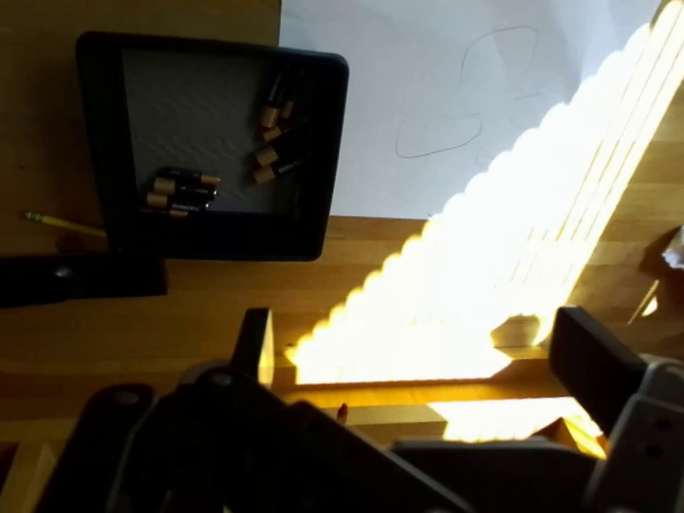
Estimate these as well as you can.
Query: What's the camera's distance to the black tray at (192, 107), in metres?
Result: About 0.385 metres from the camera.
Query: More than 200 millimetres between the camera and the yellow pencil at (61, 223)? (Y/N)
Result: Y
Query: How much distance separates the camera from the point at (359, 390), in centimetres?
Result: I'd estimate 60.7 centimetres.
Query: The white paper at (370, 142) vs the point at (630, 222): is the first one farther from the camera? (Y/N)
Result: N
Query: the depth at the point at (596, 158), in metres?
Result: It's about 0.476 metres away.
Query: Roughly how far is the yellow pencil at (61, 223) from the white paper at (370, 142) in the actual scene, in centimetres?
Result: Somewhere around 26.9 centimetres.
